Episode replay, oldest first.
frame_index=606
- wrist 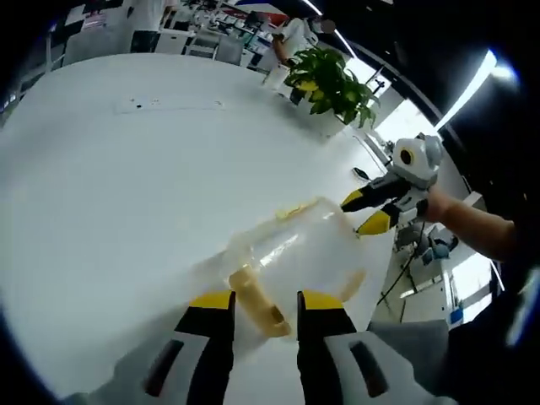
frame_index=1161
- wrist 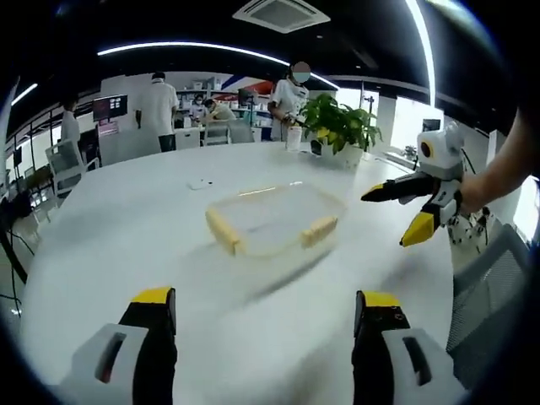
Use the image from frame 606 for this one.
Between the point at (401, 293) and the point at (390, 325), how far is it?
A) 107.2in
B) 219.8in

A) 107.2in

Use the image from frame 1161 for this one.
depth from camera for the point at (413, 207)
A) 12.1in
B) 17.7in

B) 17.7in

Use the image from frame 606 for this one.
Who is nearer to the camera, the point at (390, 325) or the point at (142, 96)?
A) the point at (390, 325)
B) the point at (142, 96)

A) the point at (390, 325)

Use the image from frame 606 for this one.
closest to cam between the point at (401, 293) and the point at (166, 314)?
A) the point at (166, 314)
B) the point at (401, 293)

A) the point at (166, 314)

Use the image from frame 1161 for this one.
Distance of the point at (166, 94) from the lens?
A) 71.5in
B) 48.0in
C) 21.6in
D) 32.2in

A) 71.5in

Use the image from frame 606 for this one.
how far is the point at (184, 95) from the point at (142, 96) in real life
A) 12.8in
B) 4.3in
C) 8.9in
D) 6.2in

B) 4.3in

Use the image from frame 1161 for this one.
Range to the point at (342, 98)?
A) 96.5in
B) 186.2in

B) 186.2in

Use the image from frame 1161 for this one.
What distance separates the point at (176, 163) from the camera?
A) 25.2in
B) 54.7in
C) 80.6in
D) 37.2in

A) 25.2in

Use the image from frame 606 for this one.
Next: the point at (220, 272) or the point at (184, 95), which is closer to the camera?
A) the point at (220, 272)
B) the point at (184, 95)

A) the point at (220, 272)

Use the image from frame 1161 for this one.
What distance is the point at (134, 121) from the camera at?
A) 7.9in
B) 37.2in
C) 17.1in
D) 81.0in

D) 81.0in

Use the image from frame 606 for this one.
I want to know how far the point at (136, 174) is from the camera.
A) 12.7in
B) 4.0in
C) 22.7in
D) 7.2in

D) 7.2in

